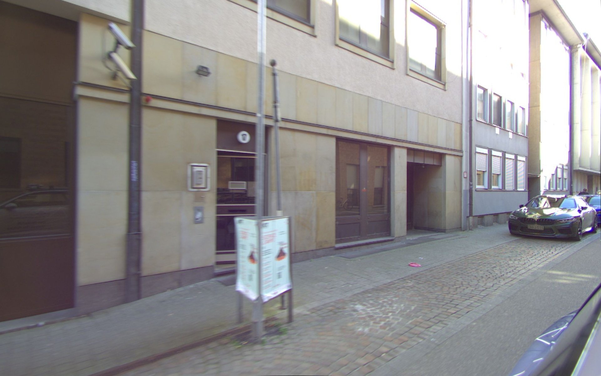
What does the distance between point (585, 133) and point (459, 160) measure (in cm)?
2148

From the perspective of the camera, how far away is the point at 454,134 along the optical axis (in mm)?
11121

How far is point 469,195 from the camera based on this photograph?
38.5 ft

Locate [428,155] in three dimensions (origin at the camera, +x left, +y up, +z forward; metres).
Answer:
(-4.33, 0.92, 10.24)

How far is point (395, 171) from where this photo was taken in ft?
29.3

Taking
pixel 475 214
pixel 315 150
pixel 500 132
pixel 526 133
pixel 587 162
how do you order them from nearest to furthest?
1. pixel 315 150
2. pixel 475 214
3. pixel 500 132
4. pixel 526 133
5. pixel 587 162

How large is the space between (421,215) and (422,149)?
271cm

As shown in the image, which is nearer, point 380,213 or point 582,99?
point 380,213

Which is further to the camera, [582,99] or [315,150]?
[582,99]

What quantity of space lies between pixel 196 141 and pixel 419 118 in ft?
23.6

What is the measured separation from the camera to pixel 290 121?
6.57m

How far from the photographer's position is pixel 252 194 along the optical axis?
6.34m

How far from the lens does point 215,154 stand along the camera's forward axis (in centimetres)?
570

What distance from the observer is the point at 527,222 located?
10251 mm

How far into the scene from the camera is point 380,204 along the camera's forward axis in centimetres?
936

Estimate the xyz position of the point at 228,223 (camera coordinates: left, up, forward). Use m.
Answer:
(1.37, -0.76, 6.23)

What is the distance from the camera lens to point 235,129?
5.93 m

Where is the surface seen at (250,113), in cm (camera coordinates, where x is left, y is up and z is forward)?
(88, 132, 599)

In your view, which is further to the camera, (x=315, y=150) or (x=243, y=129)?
(x=315, y=150)

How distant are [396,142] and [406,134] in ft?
2.13

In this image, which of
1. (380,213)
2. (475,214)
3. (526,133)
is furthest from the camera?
(526,133)

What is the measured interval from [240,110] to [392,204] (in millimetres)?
5321

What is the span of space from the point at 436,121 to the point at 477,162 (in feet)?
10.8
